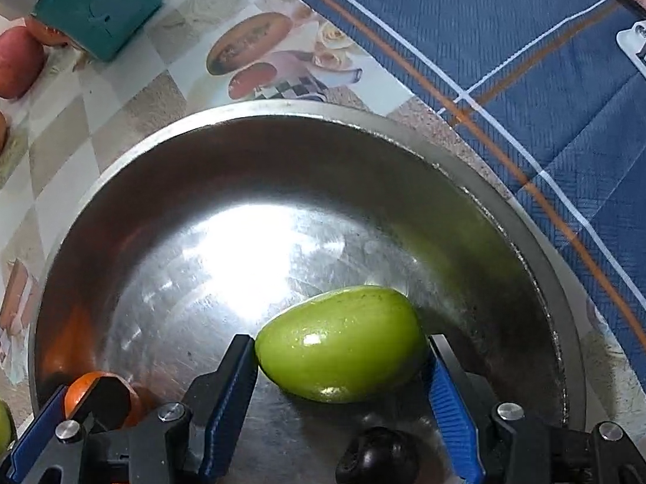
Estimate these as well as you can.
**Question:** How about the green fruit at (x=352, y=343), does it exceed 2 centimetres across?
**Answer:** yes

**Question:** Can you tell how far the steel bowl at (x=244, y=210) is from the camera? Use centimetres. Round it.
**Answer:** 15 centimetres

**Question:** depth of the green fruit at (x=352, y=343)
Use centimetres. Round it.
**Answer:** 10 centimetres

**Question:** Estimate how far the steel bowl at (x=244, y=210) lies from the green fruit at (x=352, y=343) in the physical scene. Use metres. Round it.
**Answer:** 0.08 metres

